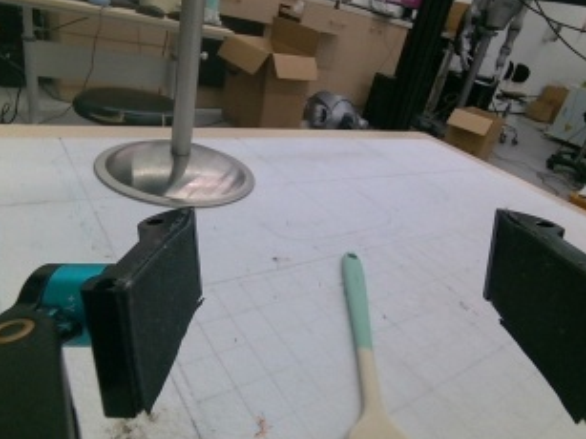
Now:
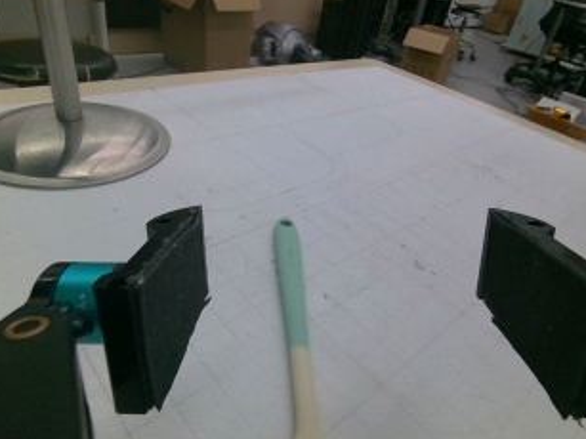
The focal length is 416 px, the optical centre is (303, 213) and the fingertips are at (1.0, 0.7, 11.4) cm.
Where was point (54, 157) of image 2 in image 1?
[164, 181]
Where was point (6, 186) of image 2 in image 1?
[132, 199]
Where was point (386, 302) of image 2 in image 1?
[435, 329]
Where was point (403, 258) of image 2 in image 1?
[450, 298]
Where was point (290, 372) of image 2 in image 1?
[357, 366]
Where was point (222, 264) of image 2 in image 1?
[300, 280]
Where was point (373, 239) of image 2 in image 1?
[424, 279]
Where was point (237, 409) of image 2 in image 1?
[316, 386]
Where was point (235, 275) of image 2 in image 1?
[311, 290]
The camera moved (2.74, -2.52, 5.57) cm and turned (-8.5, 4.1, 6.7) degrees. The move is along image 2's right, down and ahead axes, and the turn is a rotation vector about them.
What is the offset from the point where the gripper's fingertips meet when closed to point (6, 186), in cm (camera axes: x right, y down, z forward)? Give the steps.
Match in image 1: (132, 199)
Lens distortion: small
With the camera's turn undone = (132, 199) rotated by (8.5, -4.1, -6.7) degrees = (89, 158)
Disparity in x = 89 - 6 = 83 px
Pixels from centre = 89 - 303 = -214 px
Depth = (focal length * move right - pixels from centre * move ahead) / disparity = (416 * 2.74 - (-214) * 5.57) / 83 = (1139.84 - (-1191.98)) / 83 = 2331.82 / 83 = 28.1 cm
Right of the camera ≈ -20.3 cm
Down from the camera ≈ -1.9 cm
From the fingertips = (right, down, depth) - fingertips = (-20.3, -1.9, 28.1) - (1.0, 0.7, 11.4) = (-21.3, -2.6, 16.7) cm
If I closed now, would that point be between the fingertips? no
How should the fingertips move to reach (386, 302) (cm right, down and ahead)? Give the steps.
Match in image 1: (435, 329)
Lens distortion: small
With the camera's turn undone = (435, 329) rotated by (8.5, -4.1, -6.7) degrees = (408, 250)
Disparity in y = 250 - 302 = -52 px
Pixels from centre = 250 - 213 = 37 px
Depth = (focal length * move down - pixels from centre * move ahead) / disparity = (416 * (-2.52) - 37 * 5.57) / (-52) = (-1048.32 - 206.09) / (-52) = -1254.41 / (-52) = 24.1 cm
Right of the camera = (x - centre x) * depth / focal length = (386 - 303) * 24.1 / 416 = 4.8 cm
Down from the camera = (y - centre y) * depth / focal length = (302 - 213) * 24.1 / 416 = 5.2 cm
From the fingertips = (right, down, depth) - fingertips = (4.8, 5.2, 24.1) - (1.0, 0.7, 11.4) = (3.8, 4.5, 12.7) cm
If I closed now, would that point be between the fingertips? no
